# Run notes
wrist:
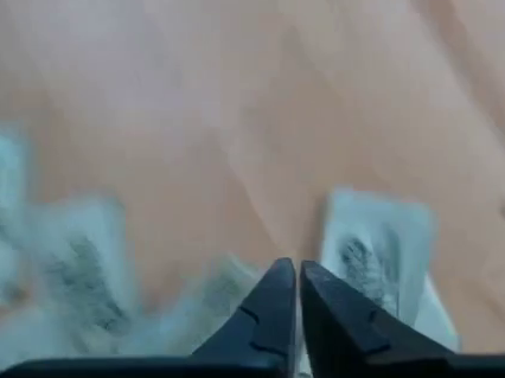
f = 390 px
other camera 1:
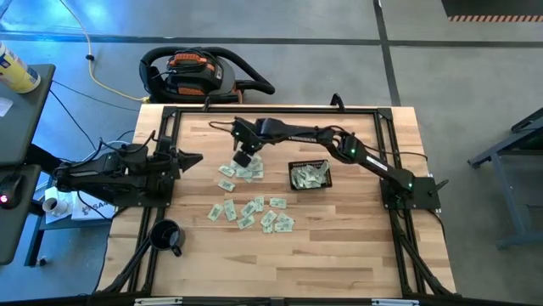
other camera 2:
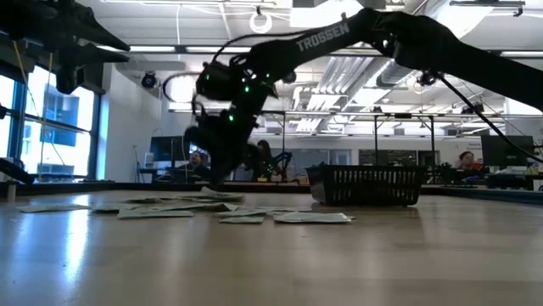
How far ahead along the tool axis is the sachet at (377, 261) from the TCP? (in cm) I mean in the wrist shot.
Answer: 1.8 centimetres
